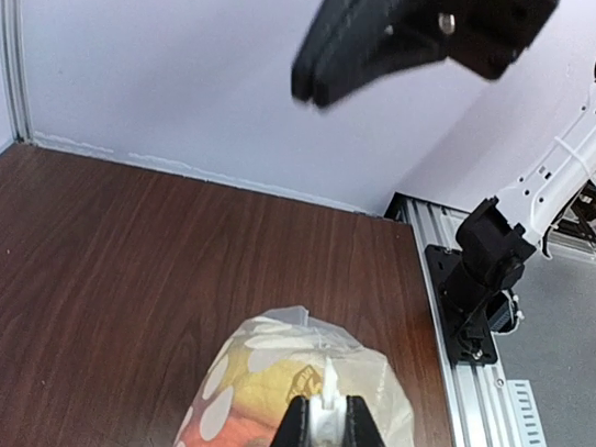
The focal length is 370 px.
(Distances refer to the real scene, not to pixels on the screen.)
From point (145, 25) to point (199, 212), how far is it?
0.934 feet

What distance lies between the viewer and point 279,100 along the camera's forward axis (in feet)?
1.72

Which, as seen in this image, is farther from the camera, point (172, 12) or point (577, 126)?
point (172, 12)

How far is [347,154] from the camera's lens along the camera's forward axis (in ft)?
1.89

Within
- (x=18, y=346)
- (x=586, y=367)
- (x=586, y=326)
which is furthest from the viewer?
(x=586, y=326)

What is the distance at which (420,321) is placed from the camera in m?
0.43

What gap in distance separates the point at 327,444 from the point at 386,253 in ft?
1.47

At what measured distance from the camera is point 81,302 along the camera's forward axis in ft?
1.13

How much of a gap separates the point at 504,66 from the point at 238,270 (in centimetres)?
36.6

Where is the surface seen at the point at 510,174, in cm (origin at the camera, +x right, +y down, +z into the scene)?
(37.6, -8.8, 57.5)

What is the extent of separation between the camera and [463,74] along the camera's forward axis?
47.2cm

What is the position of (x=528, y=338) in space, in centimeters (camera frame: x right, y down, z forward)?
(32.1, 16.4, 43.2)

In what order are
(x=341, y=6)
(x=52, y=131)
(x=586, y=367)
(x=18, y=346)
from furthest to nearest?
(x=52, y=131)
(x=586, y=367)
(x=18, y=346)
(x=341, y=6)

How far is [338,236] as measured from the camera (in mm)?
518

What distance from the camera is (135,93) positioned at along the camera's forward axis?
20.51 inches

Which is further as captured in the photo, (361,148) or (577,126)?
(361,148)

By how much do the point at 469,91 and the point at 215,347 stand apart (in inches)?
19.16

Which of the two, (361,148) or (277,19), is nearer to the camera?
(277,19)

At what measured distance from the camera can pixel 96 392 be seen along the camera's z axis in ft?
0.92

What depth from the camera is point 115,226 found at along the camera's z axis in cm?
43.4

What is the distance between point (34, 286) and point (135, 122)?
31.7cm

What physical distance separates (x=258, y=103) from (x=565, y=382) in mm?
598

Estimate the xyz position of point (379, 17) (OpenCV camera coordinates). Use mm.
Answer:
(19, -50, 79)
